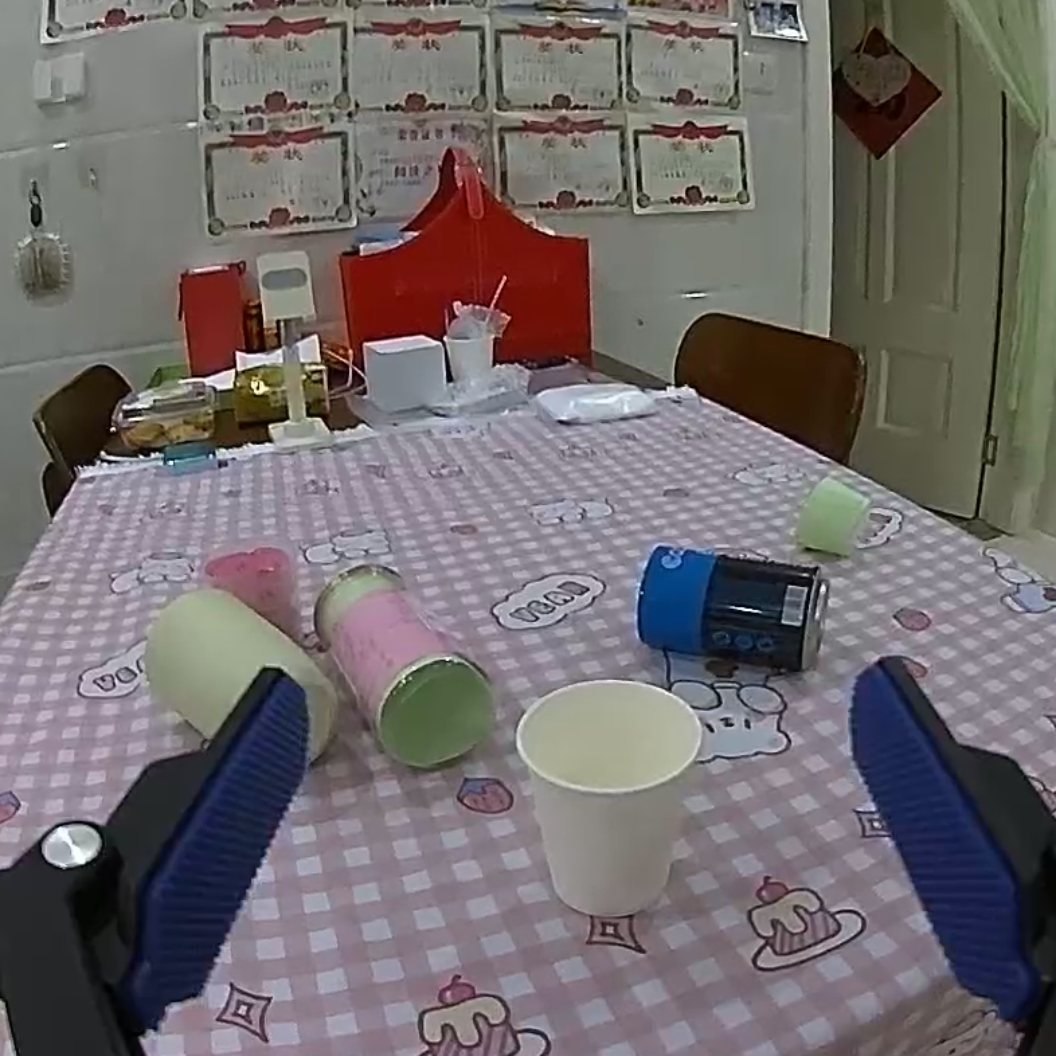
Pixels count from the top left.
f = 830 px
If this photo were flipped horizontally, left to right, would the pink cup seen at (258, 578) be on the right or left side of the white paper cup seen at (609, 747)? Right
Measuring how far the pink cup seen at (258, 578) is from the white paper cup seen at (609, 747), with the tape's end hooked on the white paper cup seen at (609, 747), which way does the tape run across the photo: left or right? Left
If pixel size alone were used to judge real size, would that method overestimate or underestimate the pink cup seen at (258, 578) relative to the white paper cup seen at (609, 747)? Underestimate
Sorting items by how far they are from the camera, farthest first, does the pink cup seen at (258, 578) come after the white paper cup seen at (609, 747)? No
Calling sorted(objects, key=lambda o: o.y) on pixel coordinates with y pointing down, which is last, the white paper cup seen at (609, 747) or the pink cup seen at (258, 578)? The white paper cup
